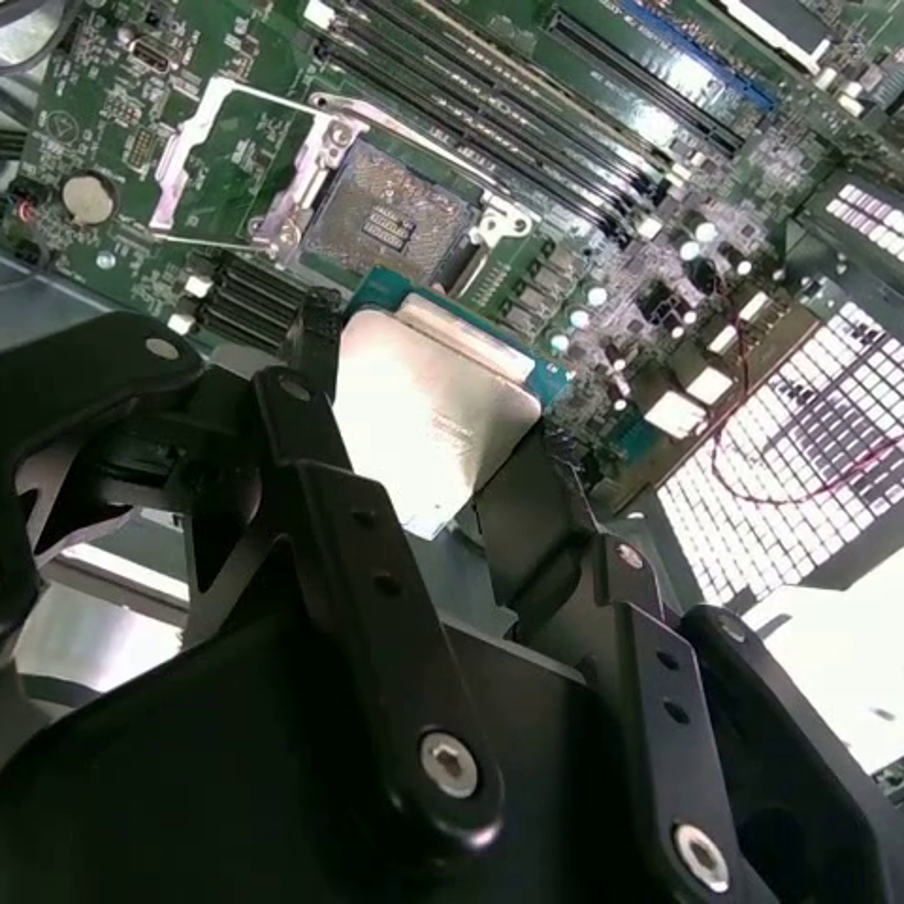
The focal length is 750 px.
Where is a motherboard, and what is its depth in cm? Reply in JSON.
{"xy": [586, 170], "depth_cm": 29.5}
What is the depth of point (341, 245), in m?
0.314
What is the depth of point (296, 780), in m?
0.062
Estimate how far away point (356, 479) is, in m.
0.092
